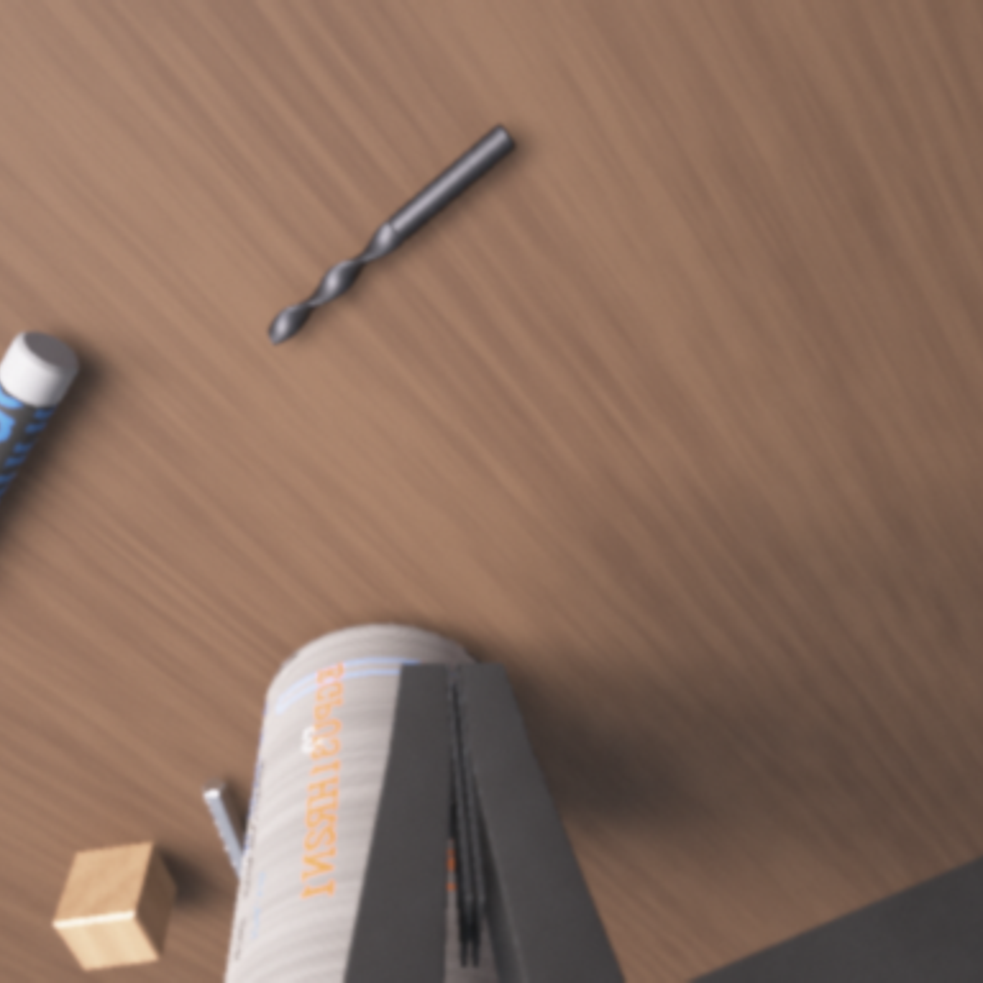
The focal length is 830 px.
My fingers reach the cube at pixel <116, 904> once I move 9.5 cm to the left, 13.9 cm down and 5.9 cm forward.
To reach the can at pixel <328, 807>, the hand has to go left.
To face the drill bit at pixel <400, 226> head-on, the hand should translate 0.7 cm to the left and 6.0 cm up.
